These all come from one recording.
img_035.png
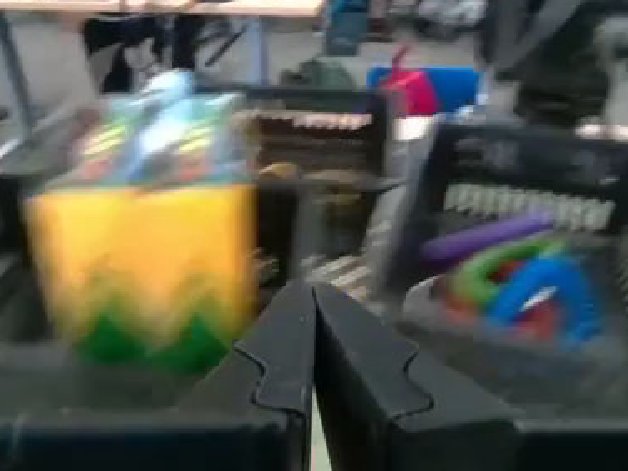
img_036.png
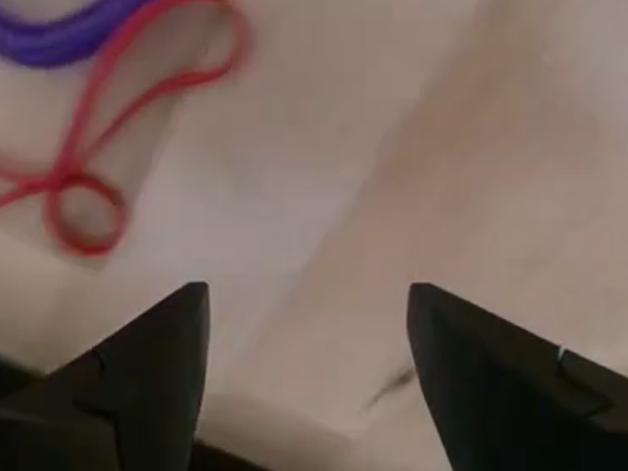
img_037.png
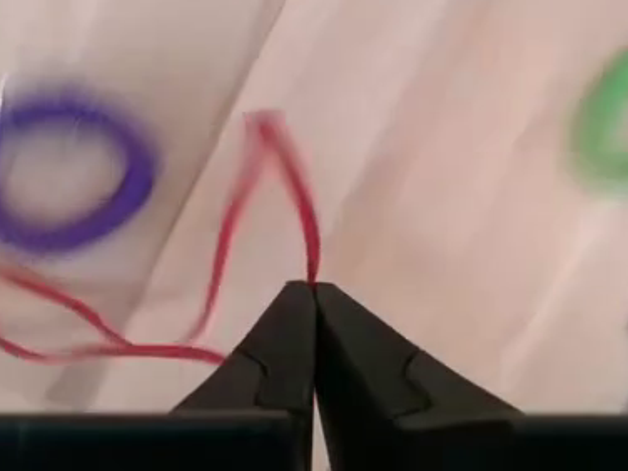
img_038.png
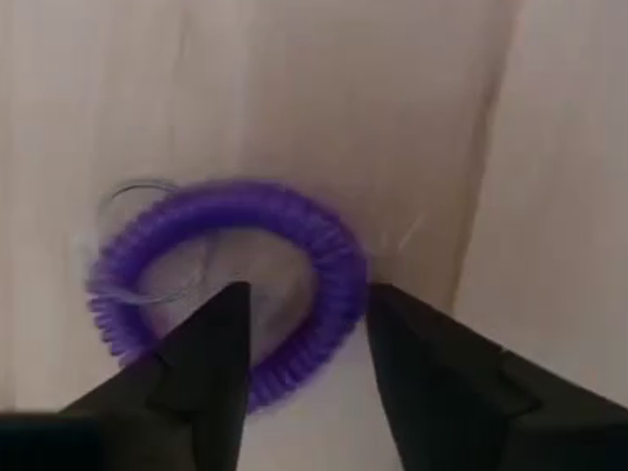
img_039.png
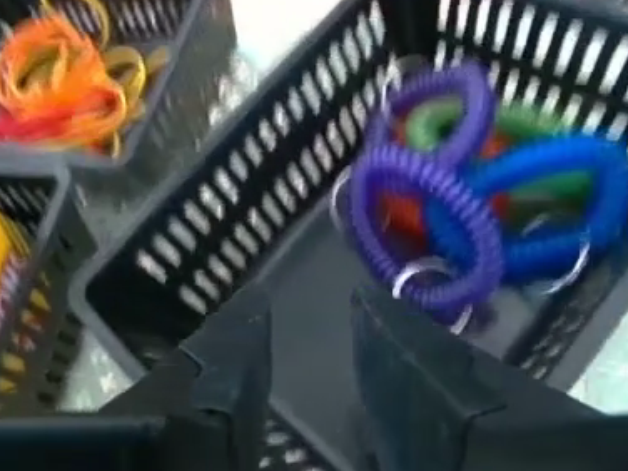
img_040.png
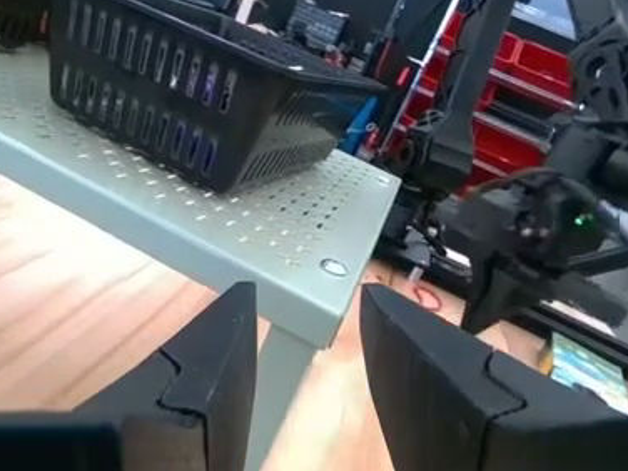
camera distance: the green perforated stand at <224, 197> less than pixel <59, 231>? yes
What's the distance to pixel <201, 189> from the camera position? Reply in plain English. It's roughly 19.9 cm from the lens.
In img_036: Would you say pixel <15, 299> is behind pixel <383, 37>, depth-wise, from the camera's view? yes
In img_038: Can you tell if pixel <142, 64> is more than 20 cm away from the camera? no
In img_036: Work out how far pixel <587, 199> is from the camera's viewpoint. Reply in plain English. Its depth is about 13.5 cm.
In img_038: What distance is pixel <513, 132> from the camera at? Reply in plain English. The depth is 10.2 cm.
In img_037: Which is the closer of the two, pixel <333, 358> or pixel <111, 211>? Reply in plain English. The closer one is pixel <333, 358>.
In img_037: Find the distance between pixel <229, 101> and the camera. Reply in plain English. About 15.8 cm from the camera.
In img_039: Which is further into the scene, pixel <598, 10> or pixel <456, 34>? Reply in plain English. Pixel <456, 34>, by depth.
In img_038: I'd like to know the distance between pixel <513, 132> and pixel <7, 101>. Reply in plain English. Just about 9.7 cm.
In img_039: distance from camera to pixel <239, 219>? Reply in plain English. Approximately 17.7 cm.
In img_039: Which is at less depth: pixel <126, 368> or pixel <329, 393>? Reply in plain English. Pixel <126, 368> is closer.
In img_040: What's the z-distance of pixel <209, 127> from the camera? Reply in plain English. It's about 18.4 cm away.
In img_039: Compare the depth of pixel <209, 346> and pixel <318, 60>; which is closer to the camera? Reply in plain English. Pixel <209, 346> is nearer the lens.
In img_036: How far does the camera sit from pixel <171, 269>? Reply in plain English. Maybe 14.1 cm.
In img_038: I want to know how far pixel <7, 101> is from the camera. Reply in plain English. Approximately 10.0 cm.
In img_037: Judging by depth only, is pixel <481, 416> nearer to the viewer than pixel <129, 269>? yes
